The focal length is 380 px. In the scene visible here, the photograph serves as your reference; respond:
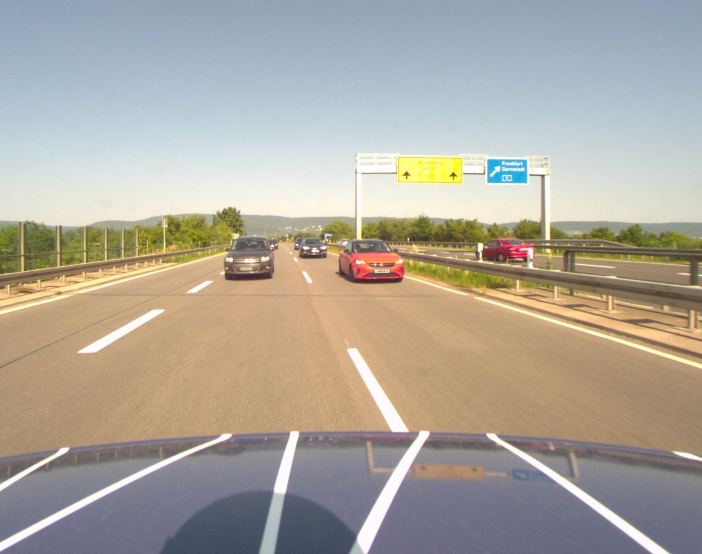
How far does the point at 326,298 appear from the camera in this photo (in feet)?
33.6

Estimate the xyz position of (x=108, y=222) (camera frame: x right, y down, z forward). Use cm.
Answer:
(-1965, -431, 2833)

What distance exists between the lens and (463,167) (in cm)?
3114

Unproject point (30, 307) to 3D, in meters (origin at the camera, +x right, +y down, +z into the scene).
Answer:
(-8.40, 0.83, 9.06)

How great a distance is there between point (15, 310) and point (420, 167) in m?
27.4

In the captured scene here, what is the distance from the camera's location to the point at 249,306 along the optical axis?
9.17 m

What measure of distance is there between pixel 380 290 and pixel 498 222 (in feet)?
143

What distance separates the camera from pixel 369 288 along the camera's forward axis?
12.3 meters

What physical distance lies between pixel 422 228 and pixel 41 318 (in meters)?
63.5

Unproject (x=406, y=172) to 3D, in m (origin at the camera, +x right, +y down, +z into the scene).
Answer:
(4.11, -8.23, 30.25)

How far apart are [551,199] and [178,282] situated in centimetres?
3016

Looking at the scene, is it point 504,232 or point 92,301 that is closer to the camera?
point 92,301

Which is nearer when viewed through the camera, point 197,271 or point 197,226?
point 197,271

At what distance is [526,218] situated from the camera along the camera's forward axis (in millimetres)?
45507

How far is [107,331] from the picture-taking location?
6667mm

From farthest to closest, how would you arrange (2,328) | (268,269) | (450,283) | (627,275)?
(627,275)
(268,269)
(450,283)
(2,328)

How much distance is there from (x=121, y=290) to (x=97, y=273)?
16.6ft

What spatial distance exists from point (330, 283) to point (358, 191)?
17872mm

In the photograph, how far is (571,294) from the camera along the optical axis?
7.75 metres

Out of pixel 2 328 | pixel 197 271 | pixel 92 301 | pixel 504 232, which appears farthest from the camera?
pixel 504 232

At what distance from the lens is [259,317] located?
8.02 metres

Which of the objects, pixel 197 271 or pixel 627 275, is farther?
pixel 197 271

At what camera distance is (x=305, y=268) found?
19370mm
